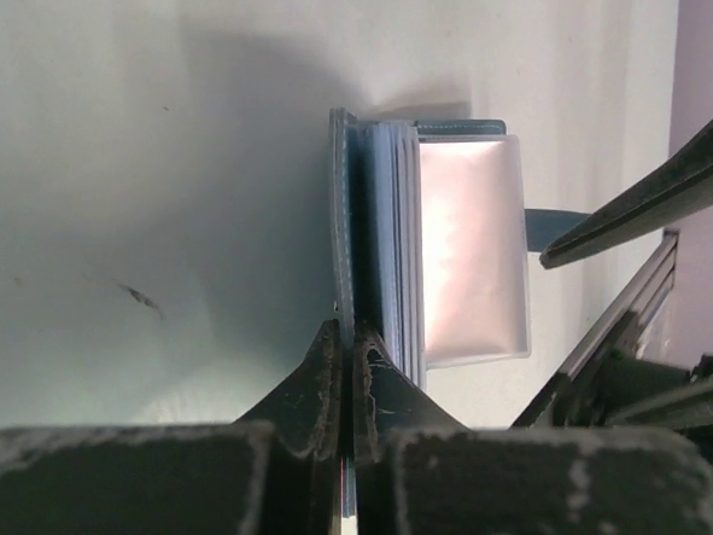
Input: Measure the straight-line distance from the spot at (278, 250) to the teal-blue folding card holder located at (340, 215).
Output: 0.052 m
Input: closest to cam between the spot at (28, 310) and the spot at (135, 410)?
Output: The spot at (28, 310)
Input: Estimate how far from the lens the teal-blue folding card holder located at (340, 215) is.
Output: 0.117 m
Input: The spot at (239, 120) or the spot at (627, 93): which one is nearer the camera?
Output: The spot at (239, 120)
